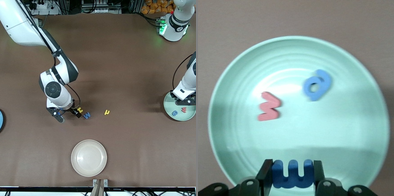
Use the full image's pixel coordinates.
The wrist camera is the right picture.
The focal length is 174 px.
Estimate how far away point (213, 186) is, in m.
0.108
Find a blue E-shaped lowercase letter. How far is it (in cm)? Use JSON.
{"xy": [292, 173], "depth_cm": 14.9}
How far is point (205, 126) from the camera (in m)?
0.236
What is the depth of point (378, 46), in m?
0.188
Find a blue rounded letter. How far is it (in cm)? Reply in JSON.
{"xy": [317, 85], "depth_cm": 19.6}
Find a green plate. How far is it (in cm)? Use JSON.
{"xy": [217, 112], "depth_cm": 20.6}
